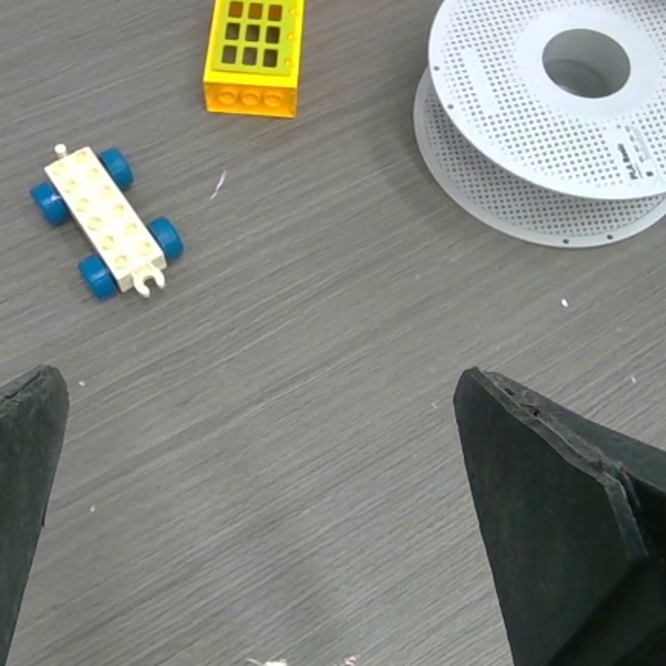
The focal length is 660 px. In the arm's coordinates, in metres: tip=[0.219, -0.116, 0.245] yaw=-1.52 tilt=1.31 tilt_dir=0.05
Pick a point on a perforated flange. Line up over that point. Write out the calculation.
Perforated flange: pixel (544, 218)
Spot straight below the gripper: (264, 516)
Error right in the image ≈ 0.188 m
Error up in the image ≈ 0.196 m
Image right, in the arm's axes = (cos(yaw), sin(yaw)) = (cos(-1.52), sin(-1.52)) = (0.051, -0.999)
Image up, in the arm's axes = (-sin(yaw), cos(yaw)) = (0.999, 0.051)
Move = error right * image right + error up * image up = 0.188 * (0.051, -0.999) + 0.196 * (0.999, 0.051) = (0.205, -0.178) m
New position = tip + move = (0.219, -0.116) + (0.205, -0.178) = (0.424, -0.294) m
Length of the move = sqrt(0.205^2 + (-0.178)^2) = 0.271 m
Lined up before moving (within 0.02 m)? 0.271 >= 0.02, so no
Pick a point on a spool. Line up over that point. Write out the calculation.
Spool: pixel (651, 84)
Spot straight below the gripper: (264, 516)
Error right in the image ≈ 0.241 m
Error up in the image ≈ 0.255 m
Image right, in the arm's axes = (cos(yaw), sin(yaw)) = (cos(-1.52), sin(-1.52)) = (0.051, -0.999)
Image up, in the arm's axes = (-sin(yaw), cos(yaw)) = (0.999, 0.051)
Move = error right * image right + error up * image up = 0.241 * (0.051, -0.999) + 0.255 * (0.999, 0.051) = (0.267, -0.228) m
New position = tip + move = (0.219, -0.116) + (0.267, -0.228) = (0.486, -0.344) m
Length of the move = sqrt(0.267^2 + (-0.228)^2) = 0.351 m
Lined up before moving (within 0.02 m)? 0.351 >= 0.02, so no
